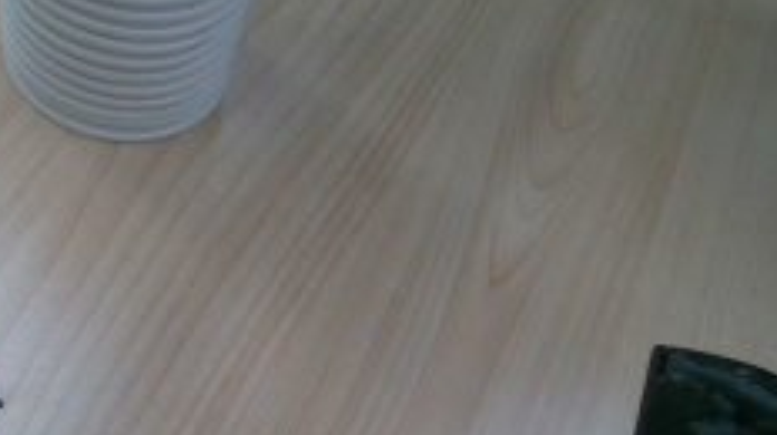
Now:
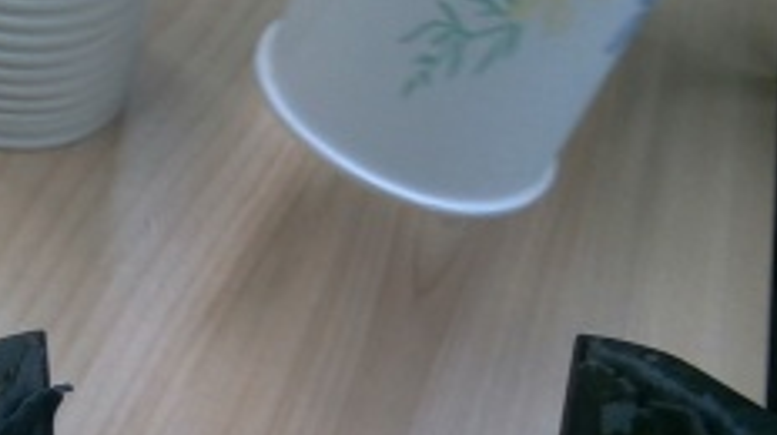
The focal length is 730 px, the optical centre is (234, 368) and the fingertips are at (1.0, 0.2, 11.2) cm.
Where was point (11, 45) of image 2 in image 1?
[123, 45]
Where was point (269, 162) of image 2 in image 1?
[357, 152]
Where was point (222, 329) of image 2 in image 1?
[306, 311]
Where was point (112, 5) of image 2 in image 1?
[218, 6]
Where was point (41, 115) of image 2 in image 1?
[147, 111]
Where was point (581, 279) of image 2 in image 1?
[657, 273]
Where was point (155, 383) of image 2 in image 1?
[244, 359]
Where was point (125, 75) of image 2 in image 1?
[227, 72]
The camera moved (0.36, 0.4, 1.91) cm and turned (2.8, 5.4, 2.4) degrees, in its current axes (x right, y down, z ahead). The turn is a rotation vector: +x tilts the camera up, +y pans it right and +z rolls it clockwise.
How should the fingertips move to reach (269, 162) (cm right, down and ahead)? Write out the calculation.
Same point in image 1: (357, 152)
Lens distortion: small
Corrected for the turn = (357, 152) rotated by (-2.8, -5.4, -2.4) degrees = (278, 189)
Parallax in y = 189 - 162 = 27 px
Pixels from centre = 189 - 368 = -179 px
Depth = (focal length × move down - pixels from centre × move ahead) / parallax = (730 × 0.4 - (-179) × 1.91) / 27 = (292 - (-341.89)) / 27 = 633.89 / 27 = 23.5 cm
Right of the camera = (x - centre x) × depth / focal length = (269 - 234) × 23.5 / 730 = 1.1 cm
Down from the camera = (y - centre y) × depth / focal length = (162 - 368) × 23.5 / 730 = -6.6 cm
Offset = (right, down, depth) - fingertips = (1.1, -6.6, 23.5) - (1.0, 0.2, 11.2) = (0.1, -6.8, 12.3) cm
Would the fingertips close on that exact spot? no
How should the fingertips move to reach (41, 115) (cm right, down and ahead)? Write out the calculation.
Same point in image 1: (147, 111)
Lens distortion: small
Corrected for the turn = (147, 111) rotated by (-2.8, -5.4, -2.4) degrees = (68, 152)
Parallax in y = 152 - 115 = 37 px
Pixels from centre = 152 - 368 = -216 px
Depth = (focal length × move down - pixels from centre × move ahead) / parallax = (730 × 0.4 - (-216) × 1.91) / 37 = (292 - (-412.56)) / 37 = 704.56 / 37 = 19.0 cm
Right of the camera = (x - centre x) × depth / focal length = (41 - 234) × 19.0 / 730 = -5.0 cm
Down from the camera = (y - centre y) × depth / focal length = (115 - 368) × 19.0 / 730 = -6.6 cm
Offset = (right, down, depth) - fingertips = (-5.0, -6.6, 19.0) - (1.0, 0.2, 11.2) = (-6.0, -6.8, 7.8) cm
Would the fingertips close on that exact spot? no
